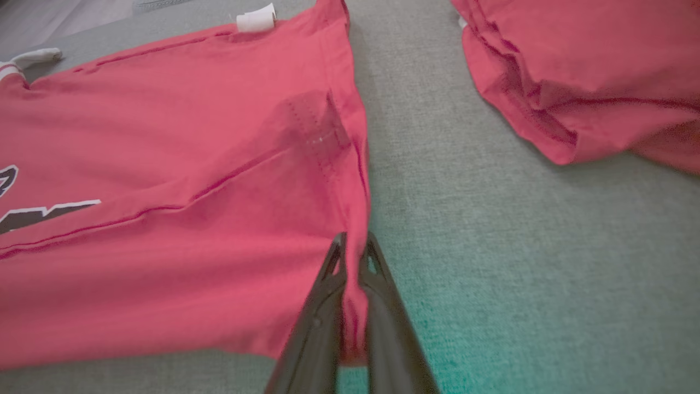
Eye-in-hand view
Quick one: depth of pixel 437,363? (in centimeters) 10.1
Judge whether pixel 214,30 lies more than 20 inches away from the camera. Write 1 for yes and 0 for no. 0
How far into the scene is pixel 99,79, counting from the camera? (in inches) 7.3
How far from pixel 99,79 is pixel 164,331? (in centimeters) 19.5
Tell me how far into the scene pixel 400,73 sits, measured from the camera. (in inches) 6.4
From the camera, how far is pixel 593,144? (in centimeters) 11.5
